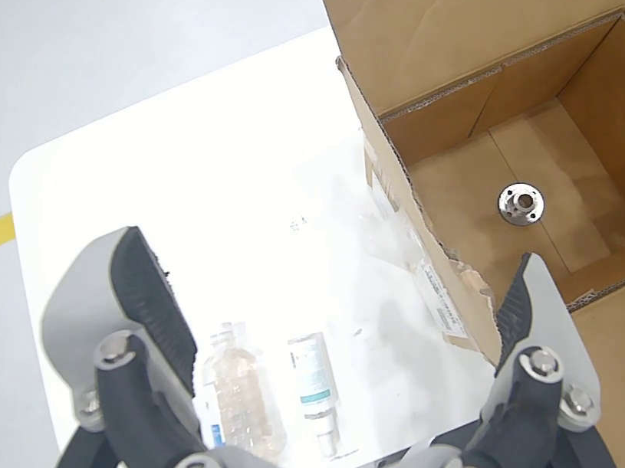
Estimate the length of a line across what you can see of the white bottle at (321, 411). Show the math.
Actual size ≈ 14.5 cm
Opposite edges: (305, 335), (331, 457)
Size in the image = sqrt((331 - 305)^2 + (457 - 335)^2) = 125 px
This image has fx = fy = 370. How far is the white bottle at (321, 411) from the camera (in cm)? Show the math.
Distance = focal length * actual size / size in the image = 370 * 14.5 / 125 = 42.9 cm
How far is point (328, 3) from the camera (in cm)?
29.1
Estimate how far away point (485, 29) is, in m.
0.333
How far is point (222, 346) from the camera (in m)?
0.436
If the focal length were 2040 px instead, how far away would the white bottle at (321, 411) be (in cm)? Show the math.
Distance = focal length * actual size / size in the image = 2040 * 14.5 / 125 = 236.6 cm
